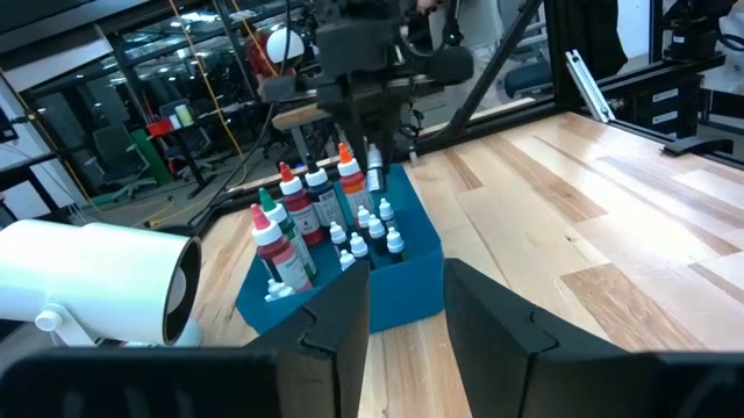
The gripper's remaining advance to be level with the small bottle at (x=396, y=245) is twenty-six centimetres.
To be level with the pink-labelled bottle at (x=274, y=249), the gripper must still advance twenty-four centimetres.
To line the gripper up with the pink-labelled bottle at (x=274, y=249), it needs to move eleven centimetres left.
